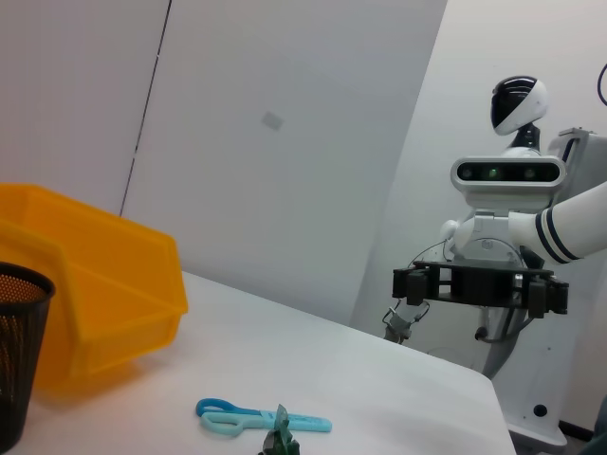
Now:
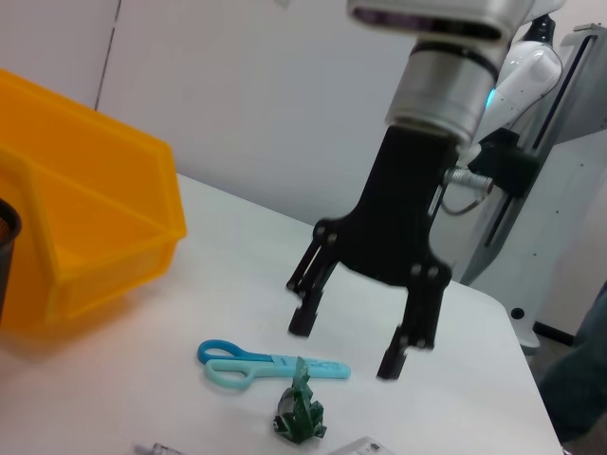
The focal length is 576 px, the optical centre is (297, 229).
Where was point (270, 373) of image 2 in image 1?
[258, 424]
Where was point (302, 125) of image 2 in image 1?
[296, 226]
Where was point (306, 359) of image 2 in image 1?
[291, 413]
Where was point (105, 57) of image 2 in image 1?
[127, 179]
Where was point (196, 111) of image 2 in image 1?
[205, 219]
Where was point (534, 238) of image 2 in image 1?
[546, 332]
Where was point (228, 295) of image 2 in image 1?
[226, 366]
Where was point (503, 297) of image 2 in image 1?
[523, 394]
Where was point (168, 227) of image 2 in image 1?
[172, 305]
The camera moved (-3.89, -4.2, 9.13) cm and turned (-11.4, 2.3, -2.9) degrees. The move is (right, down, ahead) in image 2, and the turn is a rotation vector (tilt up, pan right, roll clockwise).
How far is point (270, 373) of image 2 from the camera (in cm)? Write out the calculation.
In image 1: (258, 424)
Lens distortion: small
Without the rotation = (258, 424) rotated by (11.4, -2.3, 2.9) degrees = (230, 301)
Disparity in y = 301 − 373 = -72 px
Pixels from centre = 301 − 229 = 72 px
Depth = (focal length × move down − pixels from centre × move ahead) / disparity = (576 × (-4.2) − 72 × 9.13) / (-72) = (-2419.2 − 657.36) / (-72) = -3076.56 / (-72) = 42.7 cm
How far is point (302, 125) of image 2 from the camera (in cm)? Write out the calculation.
In image 1: (296, 226)
Lens distortion: small
Without the rotation = (296, 226) rotated by (11.4, -2.3, 2.9) degrees = (276, 109)
Disparity in x = 276 − 302 = -26 px
Pixels from centre = 276 − 297 = -21 px
Depth = (focal length × move right − pixels from centre × move ahead) / disparity = (576 × (-3.89) − (-21) × 9.13) / (-26) = (-2240.64 − (-191.73)) / (-26) = -2048.91 / (-26) = 78.8 cm
